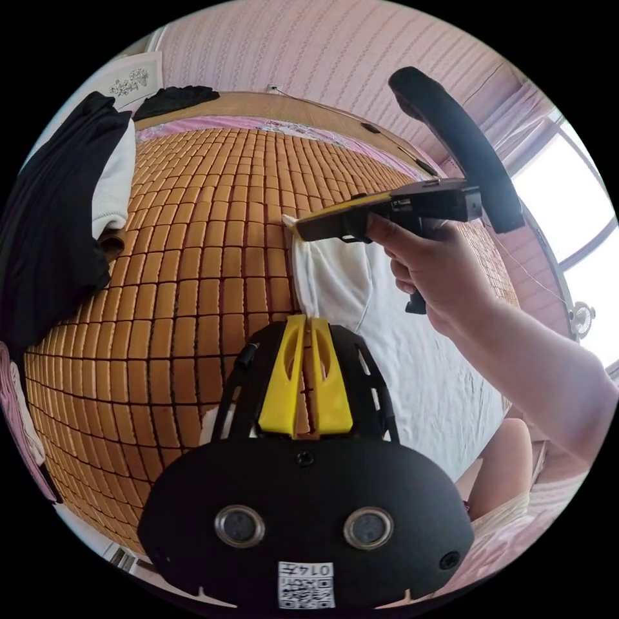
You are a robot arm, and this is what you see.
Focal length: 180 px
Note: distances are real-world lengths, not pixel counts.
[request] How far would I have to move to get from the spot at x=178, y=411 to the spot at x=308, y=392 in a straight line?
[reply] 4.9 in
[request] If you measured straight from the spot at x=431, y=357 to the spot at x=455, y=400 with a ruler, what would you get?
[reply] 4.1 in
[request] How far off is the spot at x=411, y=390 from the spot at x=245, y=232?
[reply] 11.8 in
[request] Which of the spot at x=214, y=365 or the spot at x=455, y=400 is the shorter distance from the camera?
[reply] the spot at x=214, y=365
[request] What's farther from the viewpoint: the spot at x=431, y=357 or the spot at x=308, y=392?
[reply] the spot at x=431, y=357
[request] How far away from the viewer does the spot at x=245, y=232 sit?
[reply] 8.2 in
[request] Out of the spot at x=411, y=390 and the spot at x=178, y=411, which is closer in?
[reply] the spot at x=178, y=411
